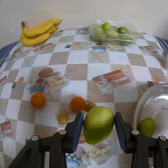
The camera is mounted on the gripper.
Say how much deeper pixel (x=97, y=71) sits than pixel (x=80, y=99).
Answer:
Roughly 6.7 cm farther from the camera.
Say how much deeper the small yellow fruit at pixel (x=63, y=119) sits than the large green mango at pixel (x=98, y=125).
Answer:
Roughly 8.7 cm farther from the camera.
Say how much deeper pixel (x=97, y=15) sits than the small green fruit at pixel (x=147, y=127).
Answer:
Roughly 22.1 cm farther from the camera.
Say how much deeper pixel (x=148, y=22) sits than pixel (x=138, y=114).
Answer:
Roughly 15.9 cm farther from the camera.
